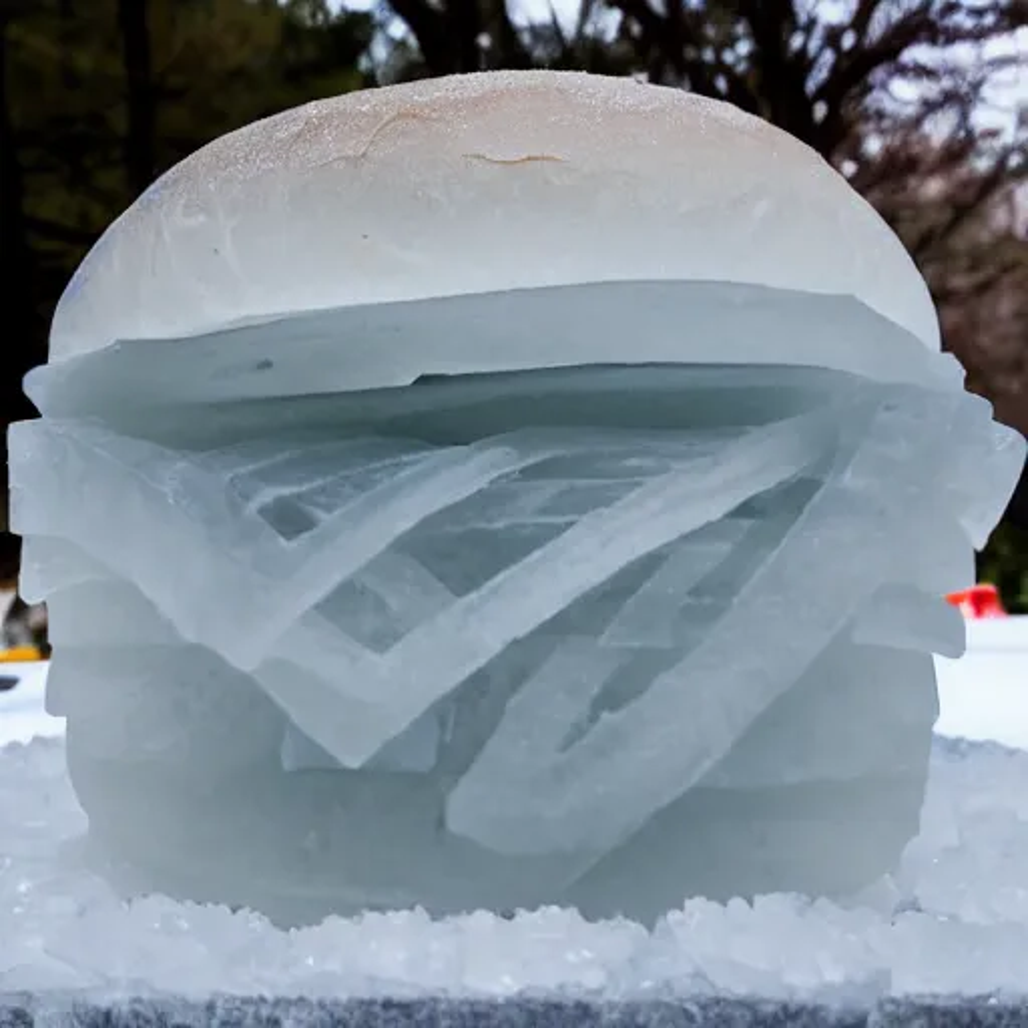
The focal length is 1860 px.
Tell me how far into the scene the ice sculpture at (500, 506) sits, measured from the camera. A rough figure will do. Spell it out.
forty-three inches

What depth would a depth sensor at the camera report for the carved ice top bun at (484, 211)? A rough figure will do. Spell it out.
forty-one inches

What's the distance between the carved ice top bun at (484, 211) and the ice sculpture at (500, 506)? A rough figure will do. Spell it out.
seven inches

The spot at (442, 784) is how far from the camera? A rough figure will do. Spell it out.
forty-three inches

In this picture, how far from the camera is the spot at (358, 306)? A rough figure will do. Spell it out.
forty-two inches

